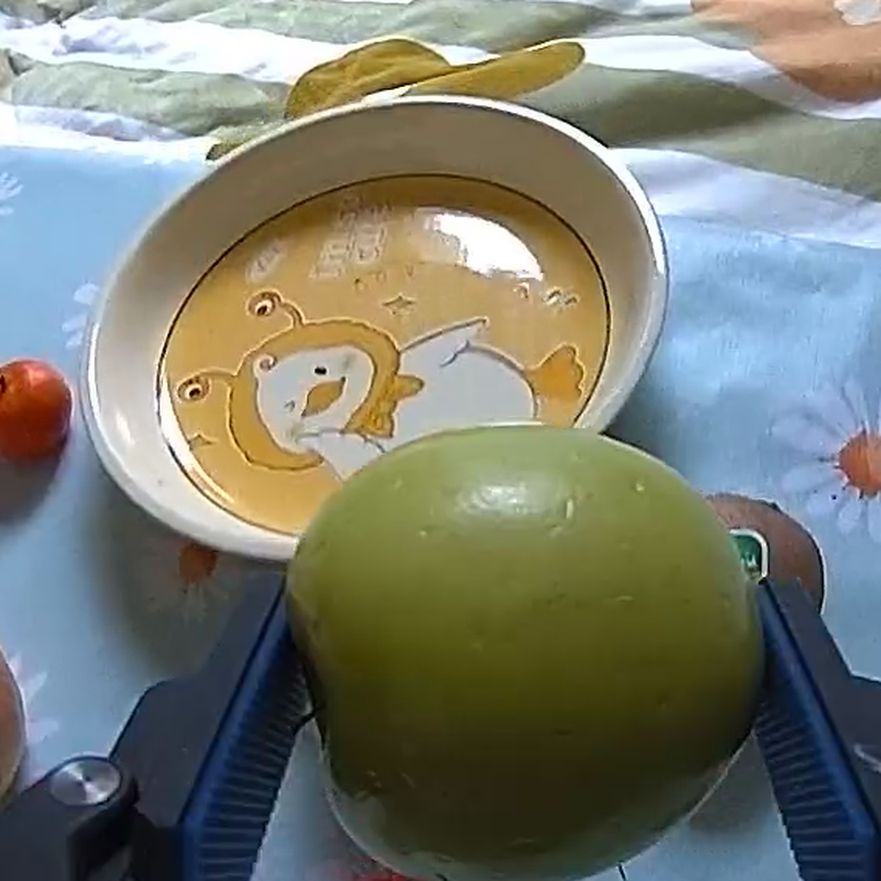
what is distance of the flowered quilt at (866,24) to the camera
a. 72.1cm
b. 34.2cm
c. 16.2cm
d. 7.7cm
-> a.
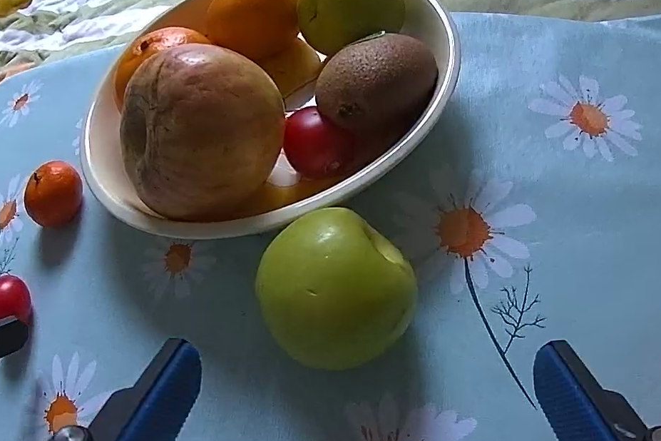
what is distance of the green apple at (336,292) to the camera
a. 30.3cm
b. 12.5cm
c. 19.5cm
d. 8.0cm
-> b.
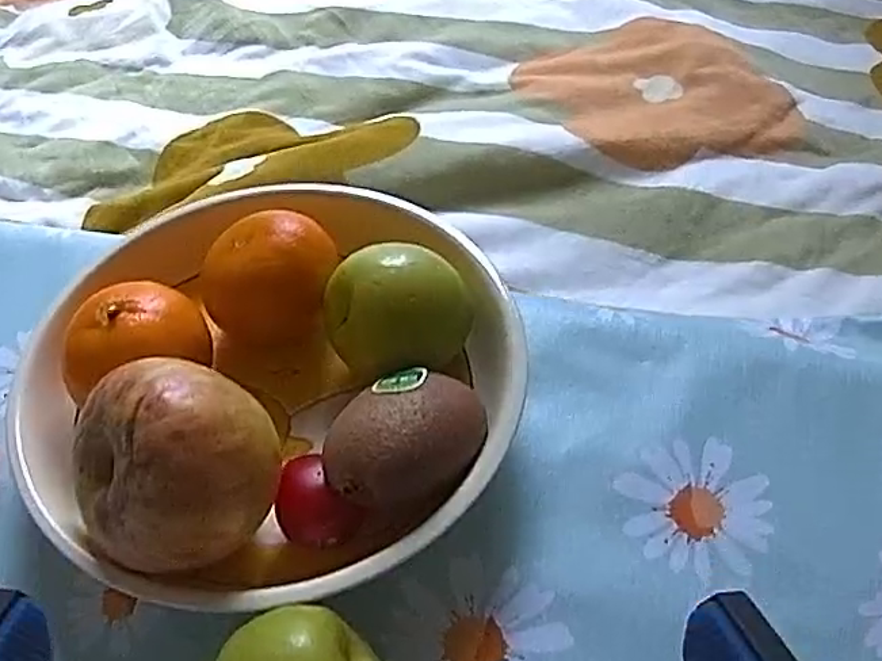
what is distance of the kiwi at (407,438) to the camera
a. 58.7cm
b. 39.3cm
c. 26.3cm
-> c.
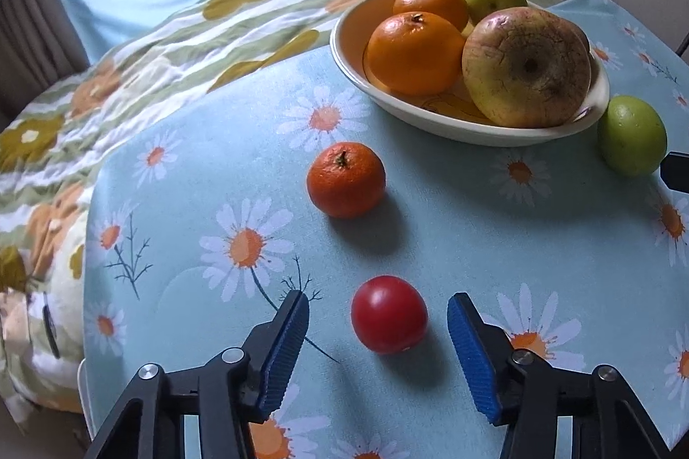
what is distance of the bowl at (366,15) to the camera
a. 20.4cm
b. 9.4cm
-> a.
